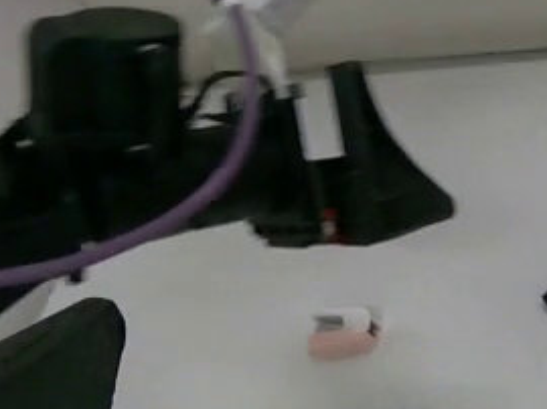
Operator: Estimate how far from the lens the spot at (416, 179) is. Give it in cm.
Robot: 44.9 cm
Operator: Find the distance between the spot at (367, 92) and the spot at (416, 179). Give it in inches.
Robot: 2.4 in
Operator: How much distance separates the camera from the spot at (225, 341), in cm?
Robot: 78.7 cm
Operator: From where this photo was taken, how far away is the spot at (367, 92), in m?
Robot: 0.426 m
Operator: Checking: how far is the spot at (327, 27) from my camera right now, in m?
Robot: 0.911 m
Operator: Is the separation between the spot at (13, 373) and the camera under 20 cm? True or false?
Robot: true
